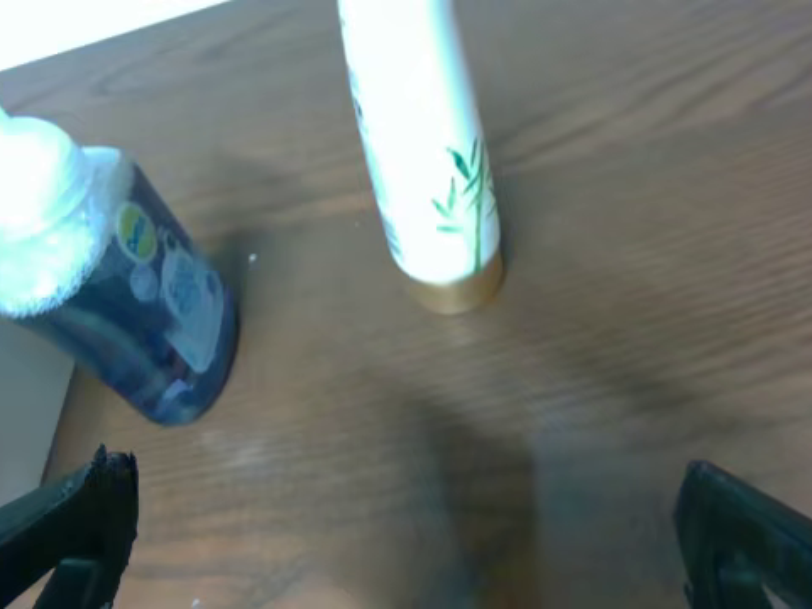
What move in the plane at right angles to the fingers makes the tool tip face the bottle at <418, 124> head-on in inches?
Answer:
right by 0.2 / up by 2.0
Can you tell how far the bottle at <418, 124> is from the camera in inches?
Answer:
6.9
